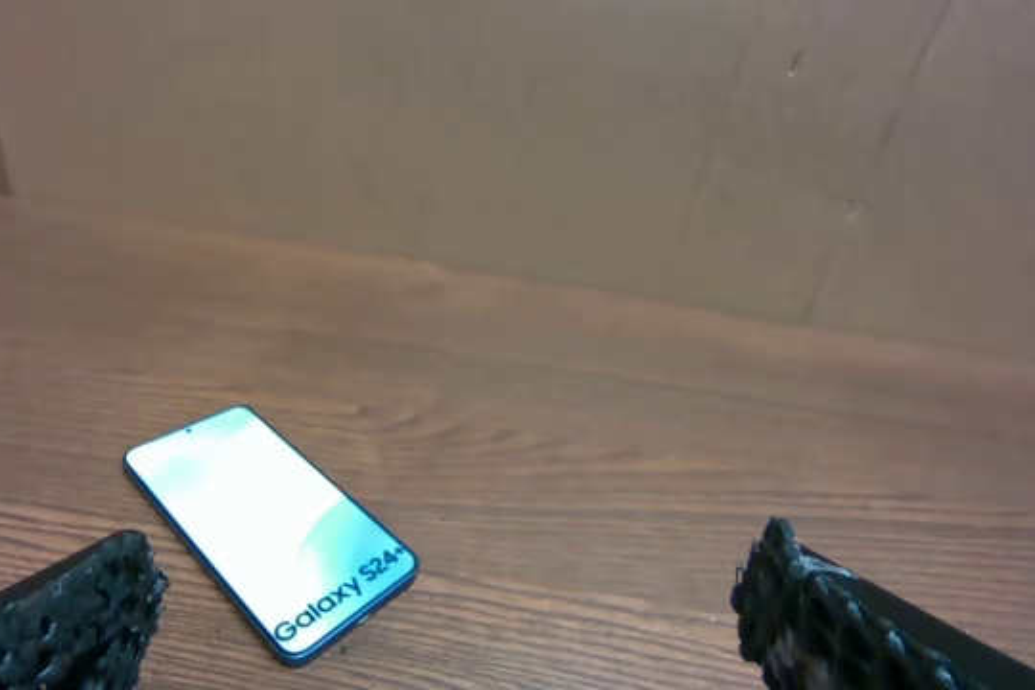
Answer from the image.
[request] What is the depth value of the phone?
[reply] 287 mm
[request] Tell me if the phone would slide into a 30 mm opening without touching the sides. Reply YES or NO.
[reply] NO
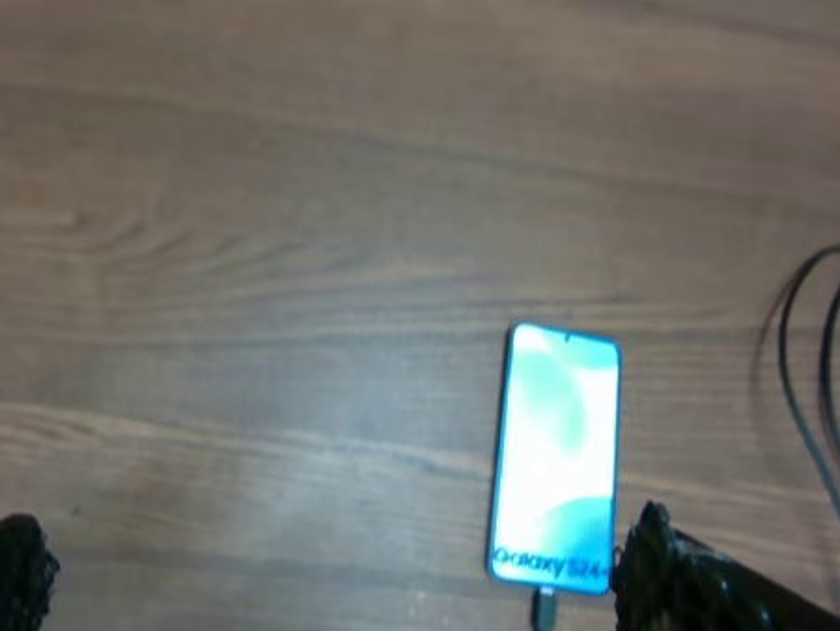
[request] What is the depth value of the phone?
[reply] 382 mm
